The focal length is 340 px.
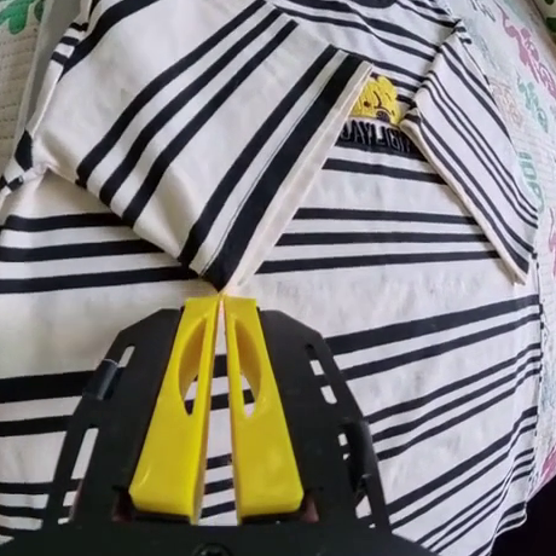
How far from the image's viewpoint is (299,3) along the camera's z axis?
0.22 meters

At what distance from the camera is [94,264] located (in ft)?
0.49

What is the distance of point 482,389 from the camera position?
0.852 ft

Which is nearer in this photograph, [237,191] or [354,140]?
[237,191]

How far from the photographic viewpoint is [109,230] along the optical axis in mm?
153

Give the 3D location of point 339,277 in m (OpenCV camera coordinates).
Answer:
(0.037, -0.001, 0.204)

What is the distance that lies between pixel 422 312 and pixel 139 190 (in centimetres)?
19.8

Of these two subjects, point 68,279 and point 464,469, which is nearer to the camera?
point 68,279

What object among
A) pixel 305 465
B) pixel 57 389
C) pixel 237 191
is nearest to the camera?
pixel 305 465

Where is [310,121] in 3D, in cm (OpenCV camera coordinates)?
(2.2, -9.8, 20.3)

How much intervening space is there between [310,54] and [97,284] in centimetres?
20.6

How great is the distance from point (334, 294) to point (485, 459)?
0.23 metres

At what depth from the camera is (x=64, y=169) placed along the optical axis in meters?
0.14

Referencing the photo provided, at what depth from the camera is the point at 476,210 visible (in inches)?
10.43

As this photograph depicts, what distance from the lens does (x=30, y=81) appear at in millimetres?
149

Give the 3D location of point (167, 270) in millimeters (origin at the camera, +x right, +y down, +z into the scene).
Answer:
(-55, -4, 164)

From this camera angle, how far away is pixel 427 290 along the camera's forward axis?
0.772ft

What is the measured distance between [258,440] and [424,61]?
35.0cm

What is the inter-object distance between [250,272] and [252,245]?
14 mm

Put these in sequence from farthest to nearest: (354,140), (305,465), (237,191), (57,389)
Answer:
(354,140), (237,191), (57,389), (305,465)

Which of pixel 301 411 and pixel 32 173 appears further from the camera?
pixel 32 173

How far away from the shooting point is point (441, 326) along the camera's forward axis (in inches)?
9.42

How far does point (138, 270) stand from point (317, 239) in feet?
0.34
